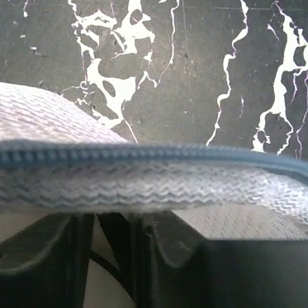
please estimate depth for point x=201, y=75
[inches] Digits only.

8.0

So how far away from us is point x=25, y=68 in this picture in inches? Digits only.

6.8

Point x=40, y=4 is how far from point x=112, y=7 in inches? Digits only.

1.5

Is point x=40, y=4 less than 20 in away from where the picture was taken? Return a boolean.

true

Tell me if point x=130, y=25 is nearer to the camera than 20 in. Return a boolean.

true

